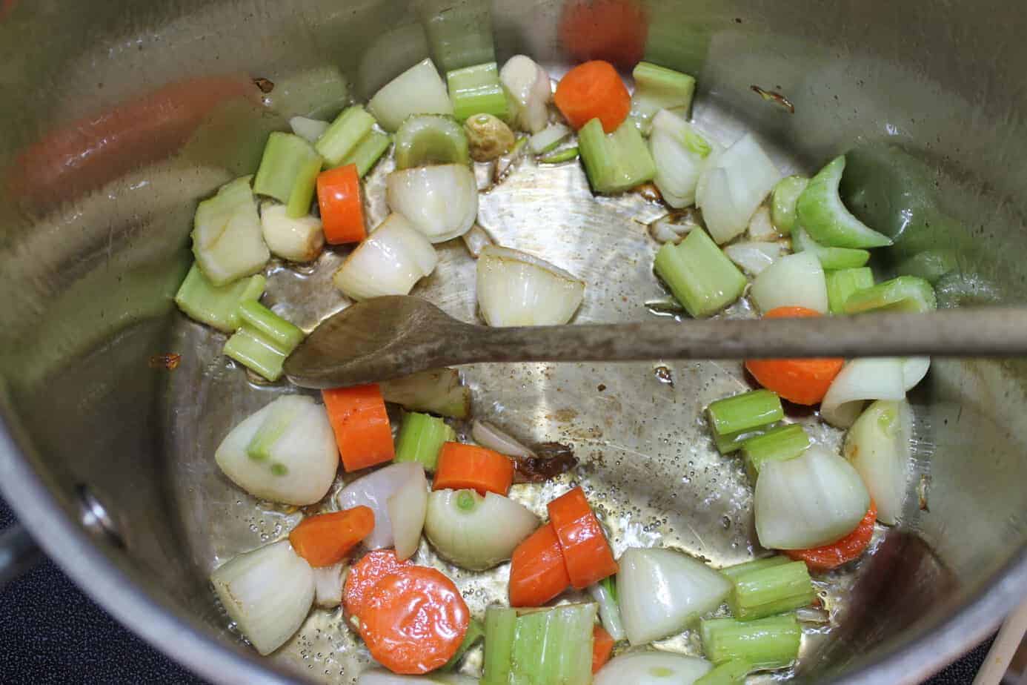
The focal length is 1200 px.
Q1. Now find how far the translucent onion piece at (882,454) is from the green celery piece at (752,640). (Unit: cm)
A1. 6.6 cm

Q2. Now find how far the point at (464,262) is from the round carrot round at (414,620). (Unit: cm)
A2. 11.8 cm

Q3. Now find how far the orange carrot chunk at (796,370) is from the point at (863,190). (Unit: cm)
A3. 7.3 cm

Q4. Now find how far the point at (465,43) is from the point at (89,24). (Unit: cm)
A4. 12.3 cm

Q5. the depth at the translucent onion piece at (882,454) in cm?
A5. 34.5 cm

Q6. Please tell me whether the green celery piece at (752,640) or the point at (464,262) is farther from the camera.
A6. the point at (464,262)

